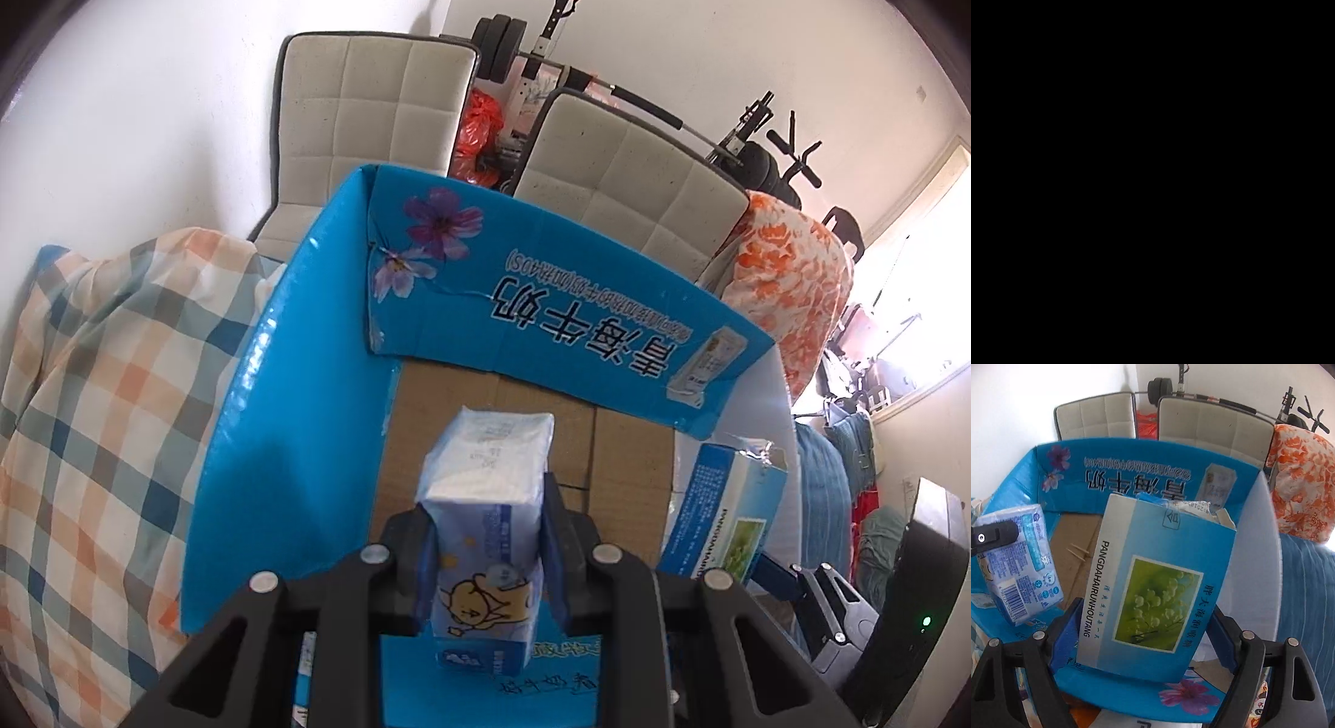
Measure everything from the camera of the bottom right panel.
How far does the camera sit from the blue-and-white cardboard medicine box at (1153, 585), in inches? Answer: 3.4
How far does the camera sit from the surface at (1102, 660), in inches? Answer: 3.4
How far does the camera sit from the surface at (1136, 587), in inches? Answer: 3.3
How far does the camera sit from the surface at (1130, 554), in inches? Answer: 3.3
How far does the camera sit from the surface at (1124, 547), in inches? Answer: 3.3
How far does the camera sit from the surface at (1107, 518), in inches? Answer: 3.2
